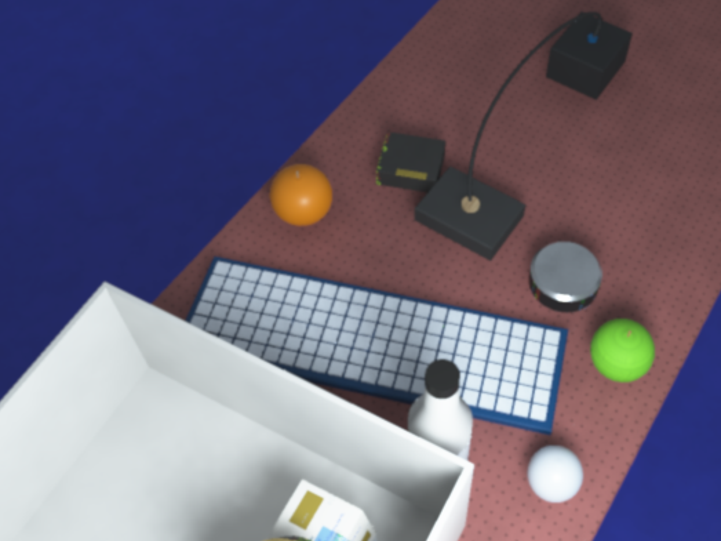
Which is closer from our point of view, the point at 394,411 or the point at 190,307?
the point at 394,411

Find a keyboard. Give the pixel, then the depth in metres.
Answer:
(383,341), 1.007 metres

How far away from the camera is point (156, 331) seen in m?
0.908

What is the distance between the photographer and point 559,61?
1.205m

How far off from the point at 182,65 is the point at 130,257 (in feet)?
1.894

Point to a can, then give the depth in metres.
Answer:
(564, 276), 1.019 metres

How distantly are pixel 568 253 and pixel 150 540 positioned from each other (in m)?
0.555

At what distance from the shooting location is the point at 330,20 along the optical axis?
231.3cm

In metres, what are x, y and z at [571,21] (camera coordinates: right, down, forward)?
(0.279, -0.330, 1.141)

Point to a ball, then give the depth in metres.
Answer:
(554, 474), 0.871 metres

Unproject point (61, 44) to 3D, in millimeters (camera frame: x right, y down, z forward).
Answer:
(-754, -572, 2302)

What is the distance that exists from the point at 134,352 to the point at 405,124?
1.564 feet

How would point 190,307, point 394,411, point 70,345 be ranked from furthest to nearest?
point 190,307, point 394,411, point 70,345

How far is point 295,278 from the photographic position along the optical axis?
1.060 metres

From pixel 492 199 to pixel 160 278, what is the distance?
0.997 m

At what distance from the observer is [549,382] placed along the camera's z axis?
0.966 m

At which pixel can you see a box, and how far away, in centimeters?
[410,162], 113.5 centimeters

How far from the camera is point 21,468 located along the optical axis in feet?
2.905

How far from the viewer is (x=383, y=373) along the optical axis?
985 millimetres

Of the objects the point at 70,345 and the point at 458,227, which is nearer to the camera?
the point at 70,345

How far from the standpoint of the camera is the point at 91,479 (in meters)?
0.955
